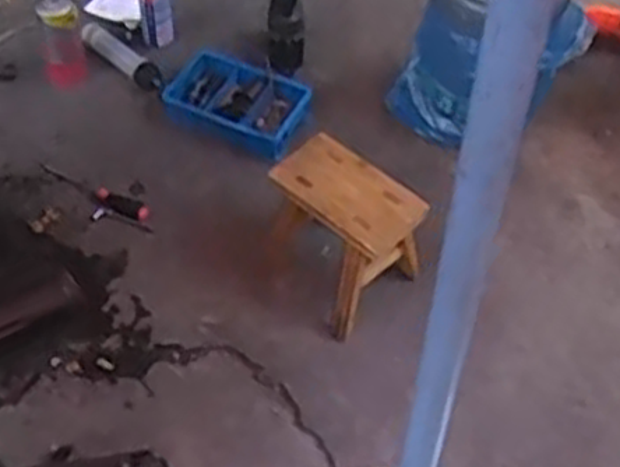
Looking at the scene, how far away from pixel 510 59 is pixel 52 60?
1687 millimetres

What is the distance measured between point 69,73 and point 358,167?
748mm

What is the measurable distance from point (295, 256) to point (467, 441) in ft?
1.445

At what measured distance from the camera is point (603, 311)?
174.8 cm

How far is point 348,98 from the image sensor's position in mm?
1997

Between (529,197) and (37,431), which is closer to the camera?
(37,431)

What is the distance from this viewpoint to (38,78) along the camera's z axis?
2034 millimetres

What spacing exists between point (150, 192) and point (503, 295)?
67.6 cm

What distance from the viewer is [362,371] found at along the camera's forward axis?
1.660 metres

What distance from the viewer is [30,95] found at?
2.021 m

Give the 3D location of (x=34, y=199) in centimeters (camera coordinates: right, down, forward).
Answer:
(-49.9, -6.2, 182.4)

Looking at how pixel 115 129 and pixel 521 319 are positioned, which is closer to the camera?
pixel 521 319

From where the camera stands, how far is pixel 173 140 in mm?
1973

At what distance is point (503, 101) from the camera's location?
523 mm

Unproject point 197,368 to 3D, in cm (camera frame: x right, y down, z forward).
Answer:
(-18.5, 22.2, 165.1)

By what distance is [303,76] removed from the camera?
1.998 meters

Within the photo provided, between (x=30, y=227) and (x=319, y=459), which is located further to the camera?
(x=30, y=227)

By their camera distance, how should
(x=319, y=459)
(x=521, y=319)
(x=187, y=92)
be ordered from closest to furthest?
(x=319, y=459) → (x=521, y=319) → (x=187, y=92)

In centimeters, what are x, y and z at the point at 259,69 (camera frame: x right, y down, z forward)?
(-10.1, -32.7, 198.9)

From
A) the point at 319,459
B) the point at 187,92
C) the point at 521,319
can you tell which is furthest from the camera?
the point at 187,92

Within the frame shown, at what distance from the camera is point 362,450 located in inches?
63.27

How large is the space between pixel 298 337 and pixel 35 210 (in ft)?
1.758

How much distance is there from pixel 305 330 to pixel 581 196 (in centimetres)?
59.5
